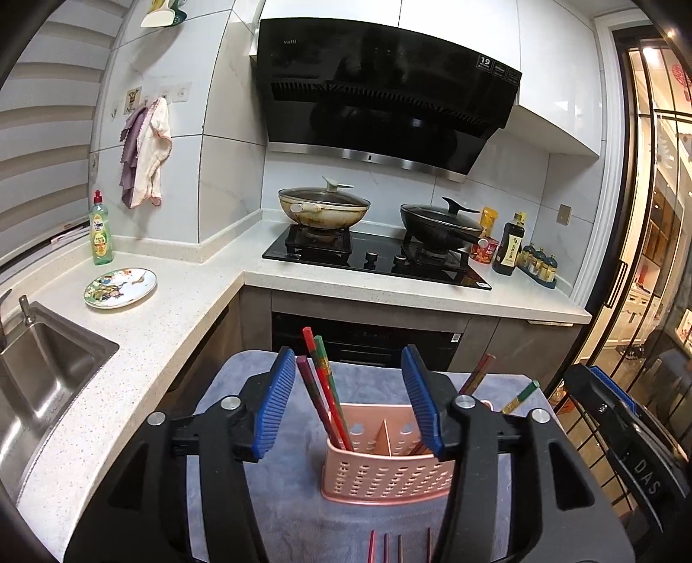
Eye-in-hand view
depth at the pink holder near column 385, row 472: 21.1cm
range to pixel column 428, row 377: 9.1cm
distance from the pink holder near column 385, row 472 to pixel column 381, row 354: 60.1cm
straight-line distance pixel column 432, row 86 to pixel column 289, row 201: 61.4cm
